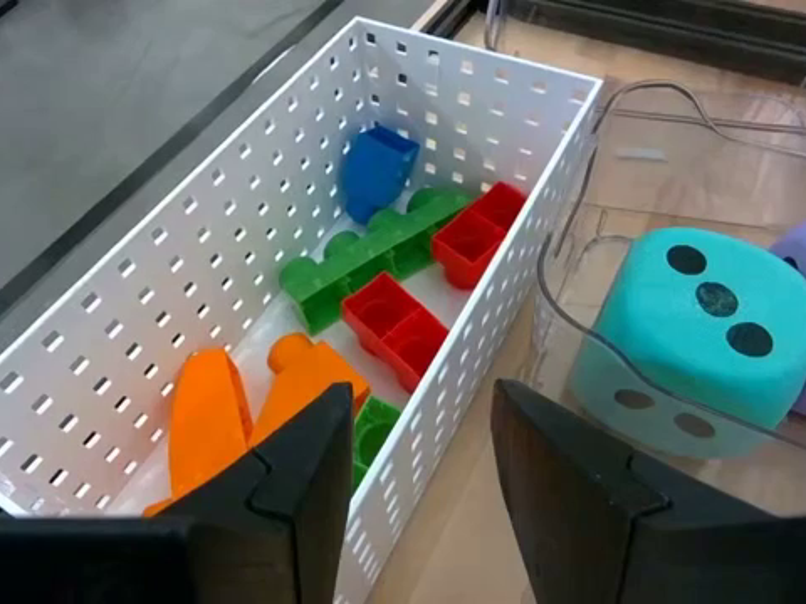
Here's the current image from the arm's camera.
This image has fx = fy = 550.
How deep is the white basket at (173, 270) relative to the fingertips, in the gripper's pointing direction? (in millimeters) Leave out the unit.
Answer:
147
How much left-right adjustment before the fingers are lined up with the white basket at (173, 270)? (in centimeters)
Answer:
10.6 to the left
